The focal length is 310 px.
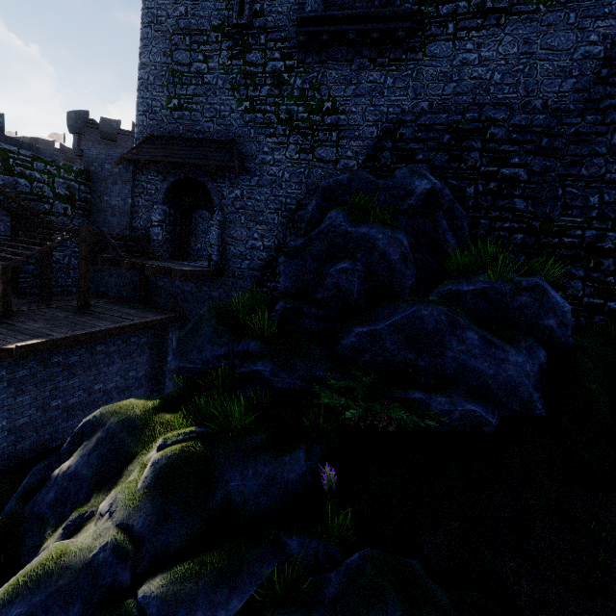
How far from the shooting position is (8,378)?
8633 mm

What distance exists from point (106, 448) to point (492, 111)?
14725mm

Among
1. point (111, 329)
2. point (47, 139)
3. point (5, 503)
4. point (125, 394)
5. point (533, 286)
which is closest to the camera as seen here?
point (533, 286)

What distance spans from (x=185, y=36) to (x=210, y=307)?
12174 millimetres

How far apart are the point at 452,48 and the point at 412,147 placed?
136 inches

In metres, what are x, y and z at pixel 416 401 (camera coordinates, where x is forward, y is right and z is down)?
(6.45, 2.27, 1.96)

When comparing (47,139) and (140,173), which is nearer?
(140,173)

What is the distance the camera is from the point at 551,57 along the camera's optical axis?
9.84 metres

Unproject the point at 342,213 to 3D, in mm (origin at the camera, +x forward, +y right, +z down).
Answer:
(8648, 959, -2662)

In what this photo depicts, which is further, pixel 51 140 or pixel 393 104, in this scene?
pixel 51 140

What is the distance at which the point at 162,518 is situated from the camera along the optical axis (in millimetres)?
5531

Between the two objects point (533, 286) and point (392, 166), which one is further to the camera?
point (392, 166)

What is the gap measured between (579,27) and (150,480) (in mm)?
16976

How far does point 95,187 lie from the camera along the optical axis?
15234 mm

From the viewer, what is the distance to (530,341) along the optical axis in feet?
21.0

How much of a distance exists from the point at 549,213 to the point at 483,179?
88.3 inches

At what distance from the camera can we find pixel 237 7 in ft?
40.3

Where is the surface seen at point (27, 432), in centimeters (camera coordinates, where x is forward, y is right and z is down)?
(938, -854, 379)

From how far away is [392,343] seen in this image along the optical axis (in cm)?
700

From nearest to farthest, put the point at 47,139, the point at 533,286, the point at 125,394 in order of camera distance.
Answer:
the point at 533,286, the point at 125,394, the point at 47,139

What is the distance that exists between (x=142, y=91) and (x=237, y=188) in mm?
6515

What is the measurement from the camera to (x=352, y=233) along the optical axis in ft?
27.5

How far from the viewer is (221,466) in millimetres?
6012
